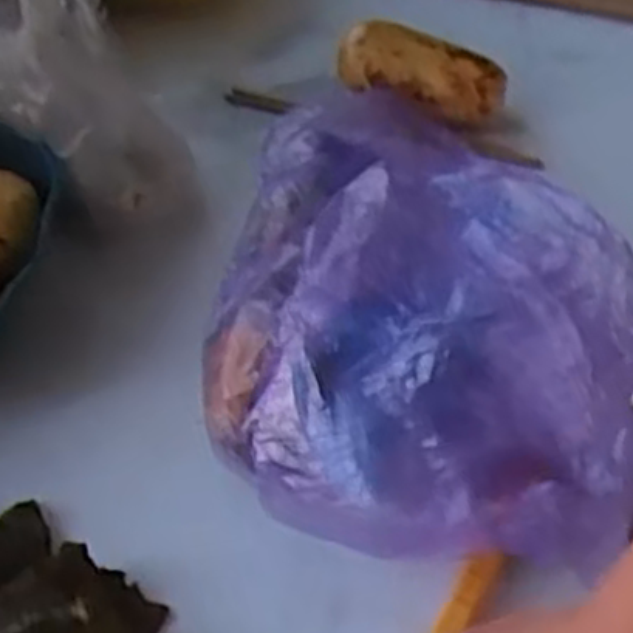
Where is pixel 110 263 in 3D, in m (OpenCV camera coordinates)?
(-0.133, -0.034, 0.723)

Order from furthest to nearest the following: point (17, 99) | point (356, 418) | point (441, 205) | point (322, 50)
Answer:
point (322, 50), point (441, 205), point (17, 99), point (356, 418)

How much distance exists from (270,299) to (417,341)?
11.4 centimetres

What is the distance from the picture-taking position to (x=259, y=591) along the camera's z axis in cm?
62.8

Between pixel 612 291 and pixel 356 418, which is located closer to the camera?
pixel 356 418

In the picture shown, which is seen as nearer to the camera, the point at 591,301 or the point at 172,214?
the point at 591,301

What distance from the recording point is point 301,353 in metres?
0.564

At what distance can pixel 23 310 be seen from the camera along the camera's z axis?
2.267 ft

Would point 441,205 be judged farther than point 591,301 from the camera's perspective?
Yes

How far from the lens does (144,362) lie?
719mm

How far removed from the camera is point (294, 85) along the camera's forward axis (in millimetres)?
865

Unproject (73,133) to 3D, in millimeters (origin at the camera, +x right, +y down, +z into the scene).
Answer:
(-151, -114, 690)

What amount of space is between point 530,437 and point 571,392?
0.036 metres

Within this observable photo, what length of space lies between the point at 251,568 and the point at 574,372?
213 mm

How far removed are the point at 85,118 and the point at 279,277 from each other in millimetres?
166

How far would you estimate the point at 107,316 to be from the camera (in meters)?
0.716

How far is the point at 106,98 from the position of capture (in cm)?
72.2

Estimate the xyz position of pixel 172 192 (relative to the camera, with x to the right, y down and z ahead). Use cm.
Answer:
(-9.8, -8.5, 75.9)

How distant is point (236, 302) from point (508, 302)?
0.527 feet

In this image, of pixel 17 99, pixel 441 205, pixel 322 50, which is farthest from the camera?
pixel 322 50

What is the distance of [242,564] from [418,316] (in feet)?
0.582

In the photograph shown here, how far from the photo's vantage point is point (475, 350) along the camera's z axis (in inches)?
26.60

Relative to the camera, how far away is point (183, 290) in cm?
75.1
